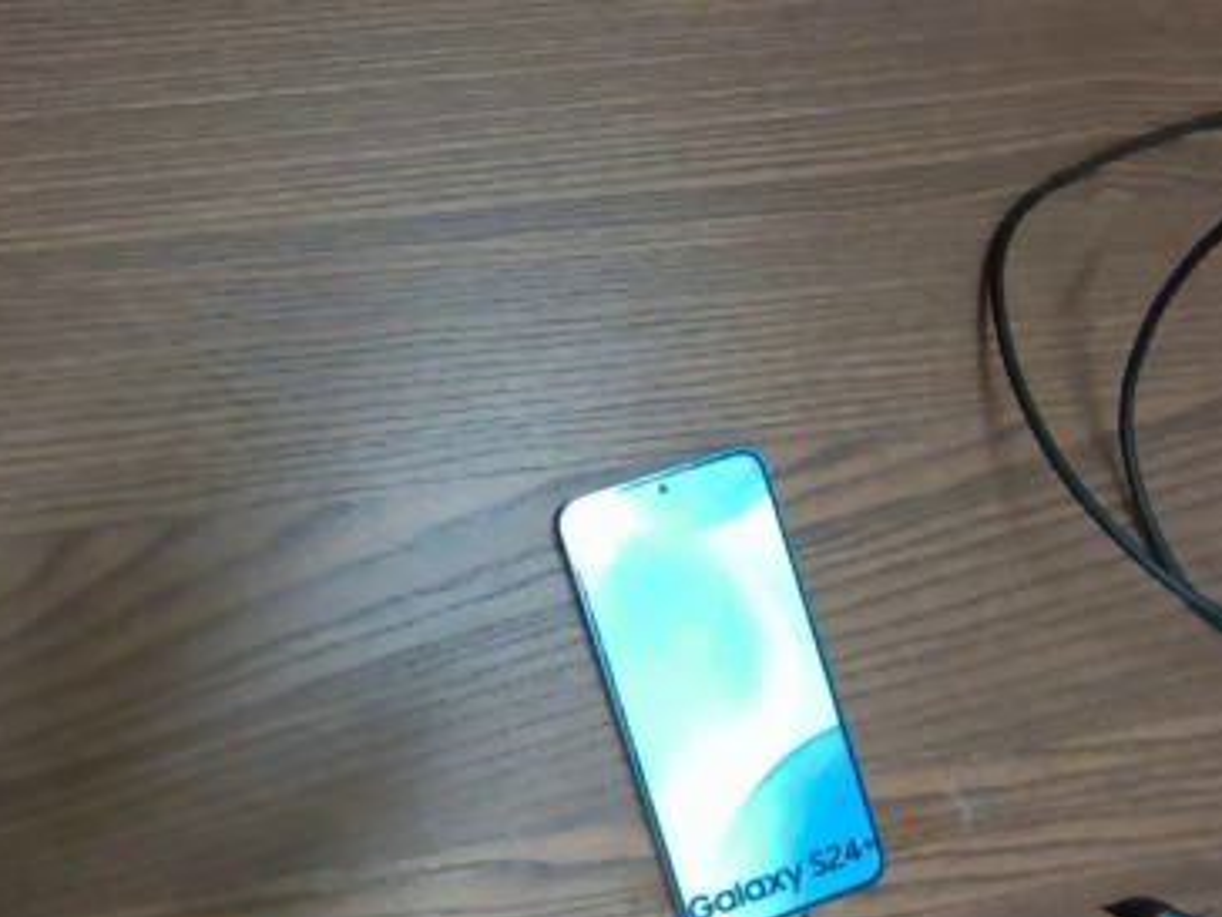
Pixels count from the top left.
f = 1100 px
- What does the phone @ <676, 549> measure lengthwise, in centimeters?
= 15.7
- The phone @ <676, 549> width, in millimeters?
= 74
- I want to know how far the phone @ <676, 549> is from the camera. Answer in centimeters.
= 36.8
